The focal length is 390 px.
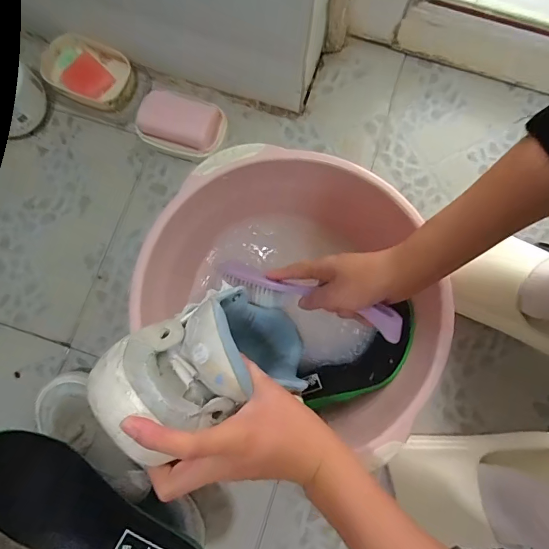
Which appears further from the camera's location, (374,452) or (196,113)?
(196,113)

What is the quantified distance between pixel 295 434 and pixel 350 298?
0.129m

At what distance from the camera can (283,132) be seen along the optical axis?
557 mm

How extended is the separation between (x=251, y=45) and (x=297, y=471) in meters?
0.453

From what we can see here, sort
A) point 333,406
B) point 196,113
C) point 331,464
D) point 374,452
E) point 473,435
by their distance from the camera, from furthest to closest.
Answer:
point 196,113 → point 473,435 → point 333,406 → point 374,452 → point 331,464

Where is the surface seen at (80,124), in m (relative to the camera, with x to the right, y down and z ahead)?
(-0.277, -0.215, 0.555)

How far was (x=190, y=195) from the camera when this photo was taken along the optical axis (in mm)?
401

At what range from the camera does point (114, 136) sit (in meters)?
0.556

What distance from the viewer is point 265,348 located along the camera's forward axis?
44.5 centimetres

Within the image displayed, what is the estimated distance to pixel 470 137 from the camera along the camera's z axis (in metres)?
0.557

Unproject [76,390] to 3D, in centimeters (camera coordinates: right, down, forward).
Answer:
(-22.6, 13.3, 44.3)

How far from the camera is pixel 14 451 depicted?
32.6 cm

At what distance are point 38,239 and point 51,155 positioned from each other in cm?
12.3

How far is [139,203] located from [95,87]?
0.182m

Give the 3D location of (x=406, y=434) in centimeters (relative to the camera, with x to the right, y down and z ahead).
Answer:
(12.2, 14.7, 35.7)

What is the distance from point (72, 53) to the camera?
56.0 centimetres

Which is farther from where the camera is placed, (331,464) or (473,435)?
(473,435)

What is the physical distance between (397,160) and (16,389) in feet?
1.925

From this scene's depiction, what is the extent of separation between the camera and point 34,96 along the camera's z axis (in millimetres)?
523

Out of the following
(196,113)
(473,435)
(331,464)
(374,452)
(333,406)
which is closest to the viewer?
(331,464)

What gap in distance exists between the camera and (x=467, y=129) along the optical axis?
558 mm

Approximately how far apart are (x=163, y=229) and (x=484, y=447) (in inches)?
16.92

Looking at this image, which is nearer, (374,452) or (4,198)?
(374,452)
